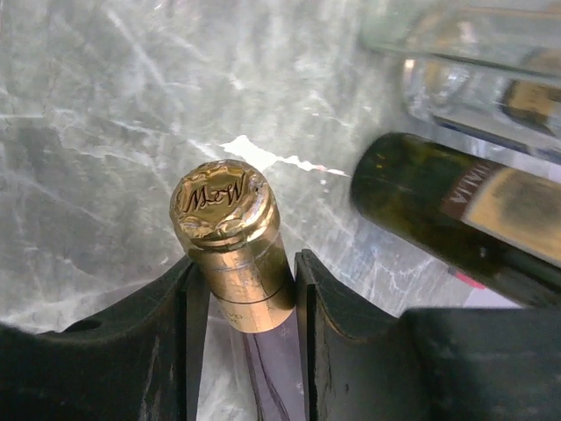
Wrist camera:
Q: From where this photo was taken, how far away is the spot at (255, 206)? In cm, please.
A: 10.3 centimeters
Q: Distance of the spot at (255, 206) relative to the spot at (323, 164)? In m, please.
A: 0.162 meters
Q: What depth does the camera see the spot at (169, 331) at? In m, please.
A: 0.084 meters
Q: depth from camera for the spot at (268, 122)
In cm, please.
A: 21.2 centimeters
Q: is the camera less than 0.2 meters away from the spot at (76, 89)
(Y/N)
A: Y
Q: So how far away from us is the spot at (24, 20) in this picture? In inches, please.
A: 4.9 inches
